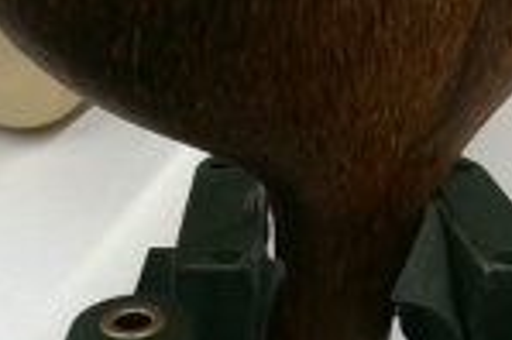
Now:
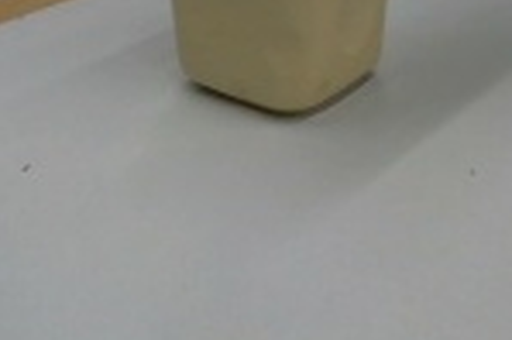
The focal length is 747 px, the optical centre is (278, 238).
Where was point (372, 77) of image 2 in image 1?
hidden
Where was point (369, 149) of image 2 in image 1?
[136, 157]
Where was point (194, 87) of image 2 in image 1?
out of view
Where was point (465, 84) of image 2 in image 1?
hidden
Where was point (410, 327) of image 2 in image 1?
out of view
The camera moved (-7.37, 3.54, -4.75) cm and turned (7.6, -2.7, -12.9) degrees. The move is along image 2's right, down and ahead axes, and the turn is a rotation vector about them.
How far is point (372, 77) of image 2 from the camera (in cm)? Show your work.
In image 1: hidden, so can't triangulate
Depth by eye ≈ 37.5 cm
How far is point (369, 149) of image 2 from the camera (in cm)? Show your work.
In image 1: (136, 157)
Lens distortion: small
Corrected for the turn = (136, 157) rotated by (-7.6, 2.7, 12.9) degrees = (183, 231)
Disparity in x = 183 − 369 = -186 px
Pixels from centre = 183 − 278 = -95 px
Depth = (focal length × move right − pixels from centre × move ahead) ÷ disparity = (747 × (-7.37) − (-95) × (-4.75)) ÷ (-186) = (-5505.39 − 451.25) ÷ (-186) = -5956.64 ÷ (-186) = 32.0 cm
